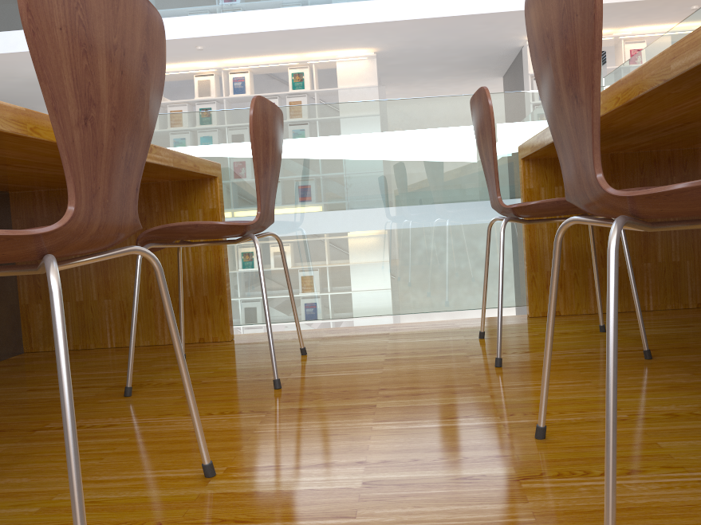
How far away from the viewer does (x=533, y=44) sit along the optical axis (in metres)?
1.00

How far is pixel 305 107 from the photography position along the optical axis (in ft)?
8.18

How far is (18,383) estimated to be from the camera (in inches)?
76.5

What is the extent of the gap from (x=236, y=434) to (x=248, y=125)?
1433 mm

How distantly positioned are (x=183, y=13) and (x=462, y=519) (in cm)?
725

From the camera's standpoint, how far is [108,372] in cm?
201

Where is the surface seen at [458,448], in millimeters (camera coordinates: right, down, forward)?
(177, 303, 1150)

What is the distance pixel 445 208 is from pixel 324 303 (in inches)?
21.6

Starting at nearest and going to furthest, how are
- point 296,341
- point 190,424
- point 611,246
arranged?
point 611,246 < point 190,424 < point 296,341

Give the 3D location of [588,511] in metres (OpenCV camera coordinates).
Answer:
(0.30, 0.31, 0.88)

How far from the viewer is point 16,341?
2431 mm

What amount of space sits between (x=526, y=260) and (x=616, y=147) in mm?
490

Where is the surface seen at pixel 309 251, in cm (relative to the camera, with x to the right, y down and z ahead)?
(-15, -4, 252)

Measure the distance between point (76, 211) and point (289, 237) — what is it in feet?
5.66

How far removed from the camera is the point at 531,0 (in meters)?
0.96

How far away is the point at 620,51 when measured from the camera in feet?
26.5

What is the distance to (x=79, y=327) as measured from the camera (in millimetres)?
2452

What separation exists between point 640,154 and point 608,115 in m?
1.13

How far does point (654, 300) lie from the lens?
2.43 metres

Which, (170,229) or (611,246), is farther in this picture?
(170,229)

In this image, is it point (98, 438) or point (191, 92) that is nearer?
point (98, 438)

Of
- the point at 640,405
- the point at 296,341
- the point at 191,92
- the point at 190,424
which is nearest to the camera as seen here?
the point at 640,405
